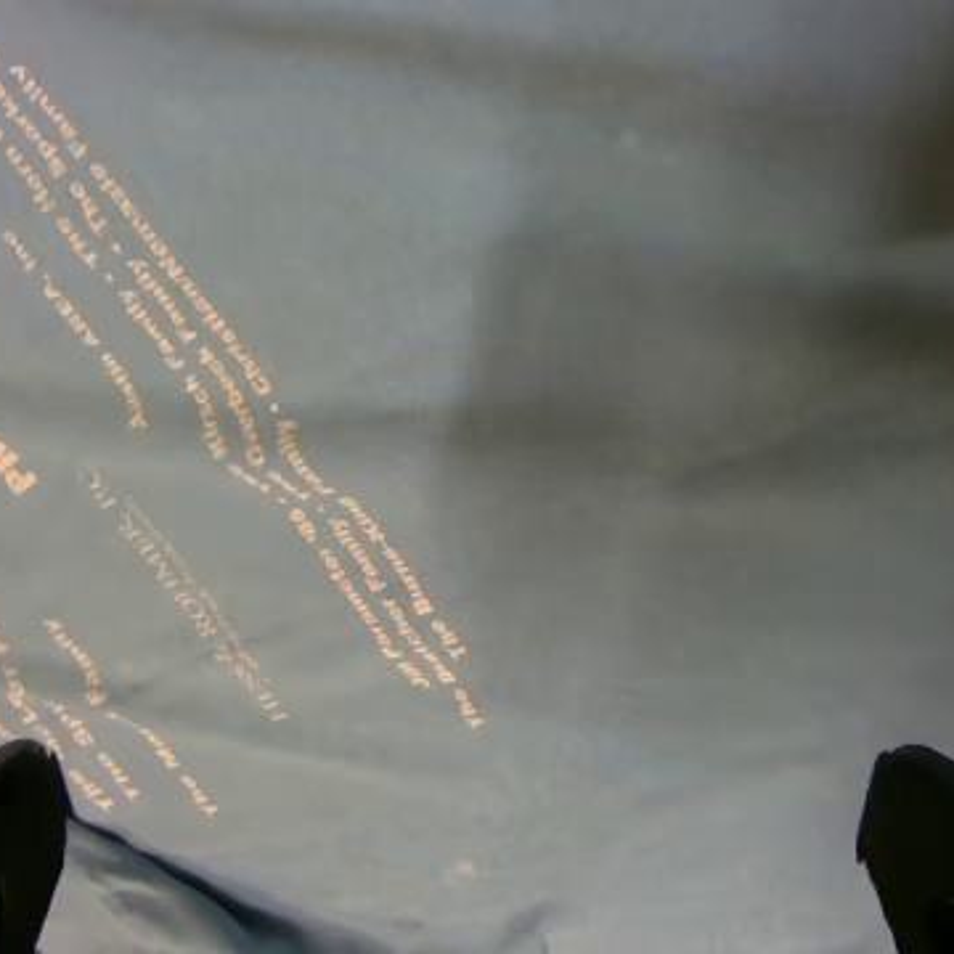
From the hand's current position, the grey garment at (764, 308) is to the right.
As far as I can tell, the grey garment at (764, 308) is fourteen centimetres from the camera.
The up/down move of the end effector in its own frame that lines it up with the grey garment at (764, 308) is four centimetres up.
